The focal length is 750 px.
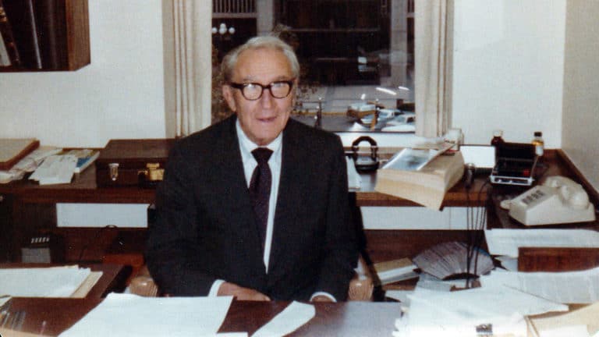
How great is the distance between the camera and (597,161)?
2.91 meters

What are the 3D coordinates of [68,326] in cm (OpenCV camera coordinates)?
(-46, 32, 151)

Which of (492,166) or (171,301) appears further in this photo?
(492,166)

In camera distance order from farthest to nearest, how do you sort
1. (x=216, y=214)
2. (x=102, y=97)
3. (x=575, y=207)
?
(x=102, y=97) → (x=575, y=207) → (x=216, y=214)

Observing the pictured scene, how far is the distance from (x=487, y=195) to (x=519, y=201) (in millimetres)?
242

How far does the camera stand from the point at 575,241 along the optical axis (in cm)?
228

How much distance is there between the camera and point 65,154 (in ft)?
11.4

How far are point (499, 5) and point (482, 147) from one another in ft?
2.38

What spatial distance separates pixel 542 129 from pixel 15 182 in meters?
2.37

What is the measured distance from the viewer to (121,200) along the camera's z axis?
9.93 feet

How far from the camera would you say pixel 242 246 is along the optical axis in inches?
84.7

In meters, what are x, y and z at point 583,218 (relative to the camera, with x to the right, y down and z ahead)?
(0.99, 0.17, 2.62)

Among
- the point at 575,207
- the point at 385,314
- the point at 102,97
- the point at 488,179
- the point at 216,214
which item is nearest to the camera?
the point at 385,314

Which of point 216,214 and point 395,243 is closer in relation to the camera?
point 216,214

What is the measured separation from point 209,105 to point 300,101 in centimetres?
52

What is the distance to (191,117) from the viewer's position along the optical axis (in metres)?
3.60

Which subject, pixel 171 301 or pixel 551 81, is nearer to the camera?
pixel 171 301

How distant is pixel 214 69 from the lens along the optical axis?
380 centimetres

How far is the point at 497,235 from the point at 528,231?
0.14 m

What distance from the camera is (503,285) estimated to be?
5.52 ft

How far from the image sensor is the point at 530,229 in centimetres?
245

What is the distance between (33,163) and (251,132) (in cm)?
155

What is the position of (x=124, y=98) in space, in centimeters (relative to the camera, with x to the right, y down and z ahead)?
(-84, -34, 362)
